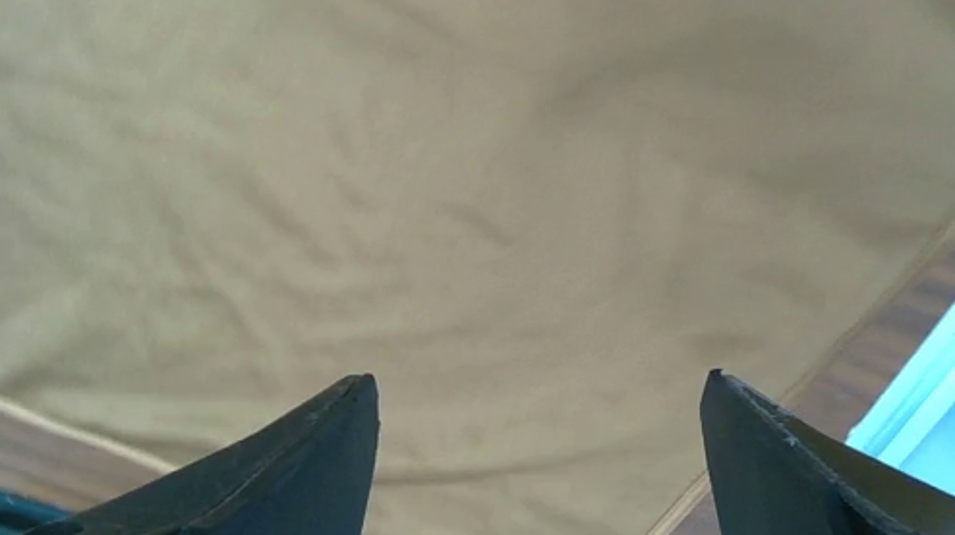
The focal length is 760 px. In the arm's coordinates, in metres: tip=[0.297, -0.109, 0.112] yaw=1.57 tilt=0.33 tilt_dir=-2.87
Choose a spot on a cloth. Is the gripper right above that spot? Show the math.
Cloth: pixel (536, 122)
Where the gripper would land: (571, 176)
Gap right in the image ≈ -0.011 m
Gap up in the image ≈ 0.017 m
Image right, in the arm's axes = (cos(yaw), sin(yaw)) = (cos(1.57), sin(1.57)) = (0.001, 1.000)
Image up, in the arm's axes = (-sin(yaw), cos(yaw)) = (-1.000, 0.001)
Move = gap right * image right + gap up * image up = -0.011 * (0.001, 1.000) + 0.017 * (-1.000, 0.001) = (-0.017, -0.011) m
Goal = tip + move = (0.297, -0.109) + (-0.017, -0.011) = (0.280, -0.120) m
Length of the move = sqrt((-0.017)^2 + (-0.011)^2) = 0.02025 m
Lined up (within 0.02 m)? 0.02025 >= 0.02, so no
